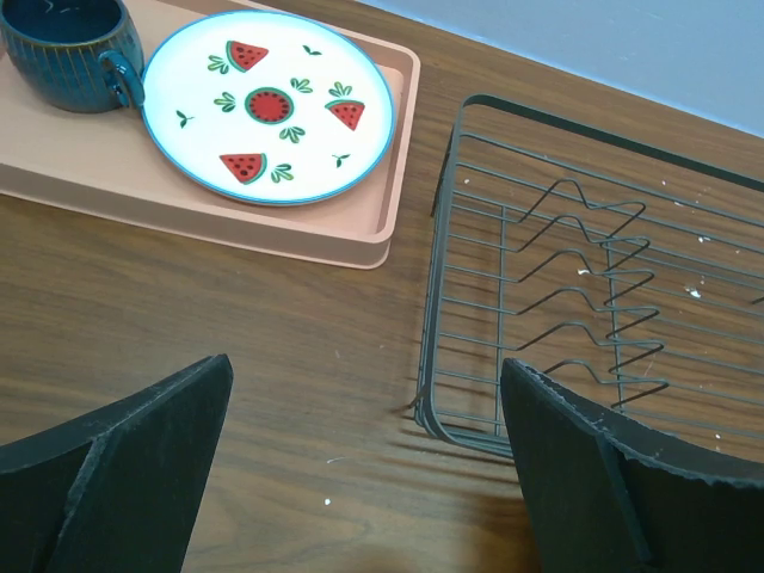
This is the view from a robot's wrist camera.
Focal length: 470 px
Is nudging the mug to the left in the camera frame the way to close the gap between it and the gripper?
Options: yes | no
Answer:
no
If I pad the canvas so the mug ends up centred, which side needs the extra padding, right or left?
Options: right | left
Answer:
left
